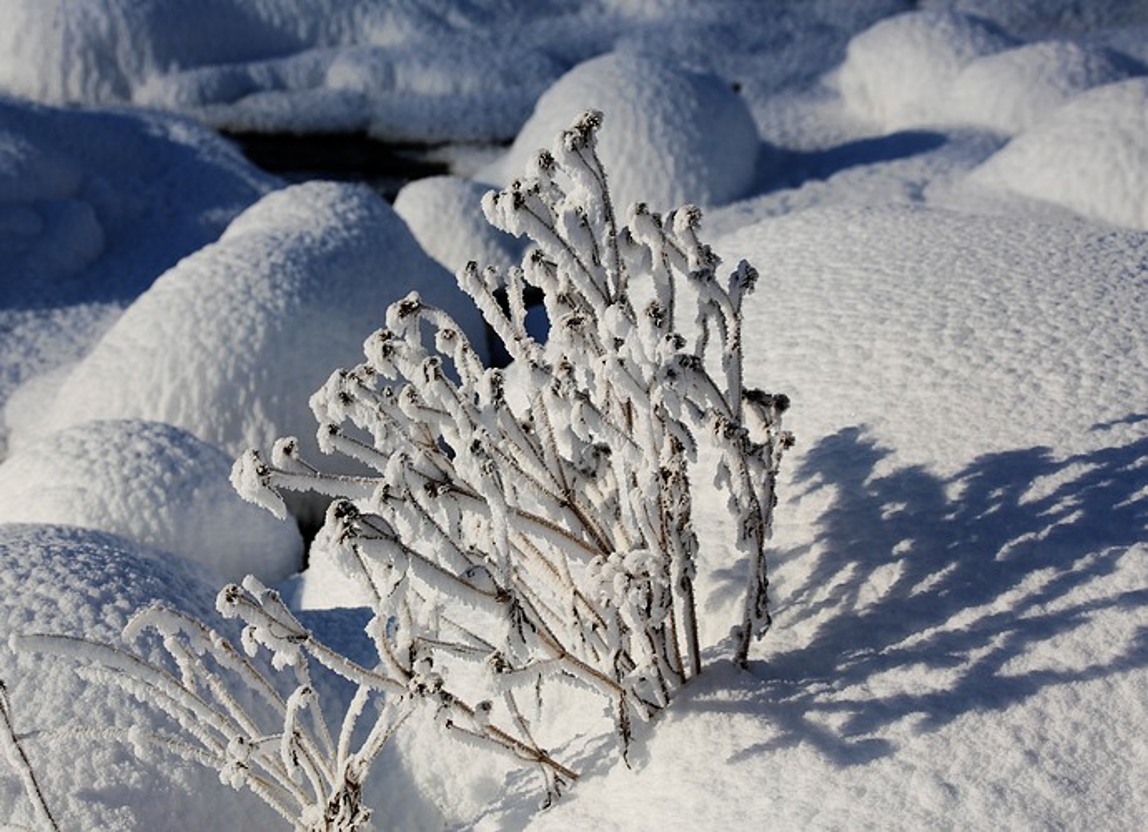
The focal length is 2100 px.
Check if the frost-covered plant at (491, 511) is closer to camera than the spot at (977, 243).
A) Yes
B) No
A)
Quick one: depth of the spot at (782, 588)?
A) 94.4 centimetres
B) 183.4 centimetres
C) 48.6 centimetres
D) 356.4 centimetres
B)
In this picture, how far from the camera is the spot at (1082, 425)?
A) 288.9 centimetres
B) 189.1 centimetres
B)
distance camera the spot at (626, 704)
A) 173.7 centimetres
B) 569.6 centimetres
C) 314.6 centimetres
A)
